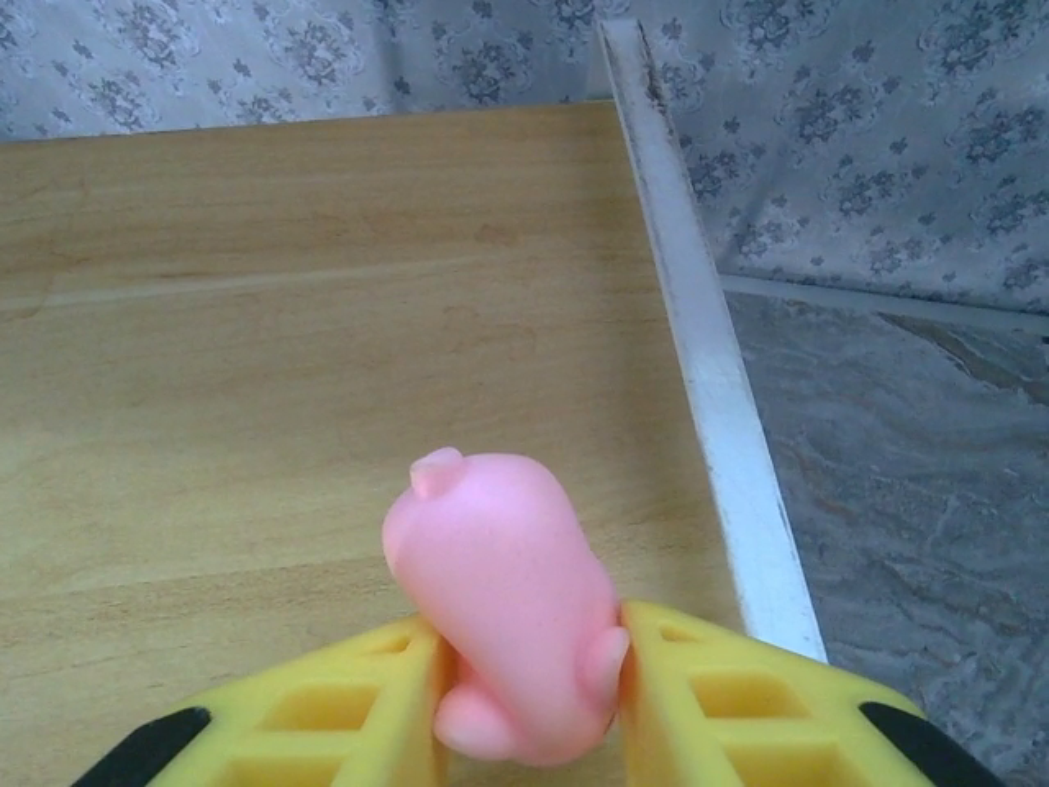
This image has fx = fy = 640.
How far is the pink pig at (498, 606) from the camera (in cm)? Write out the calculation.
True size ≈ 2.4 cm
Edge pixels: (433, 625), (609, 576)
Size in pixels = sqrt((609 - 433)^2 + (625 - 576)^2) = 183 px
Depth = focal length * true size / size in pixels = 640 * 2.4 / 183 = 8.4 cm
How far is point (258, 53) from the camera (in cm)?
44.1
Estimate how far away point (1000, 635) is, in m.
0.447
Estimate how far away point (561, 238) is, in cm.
16.3
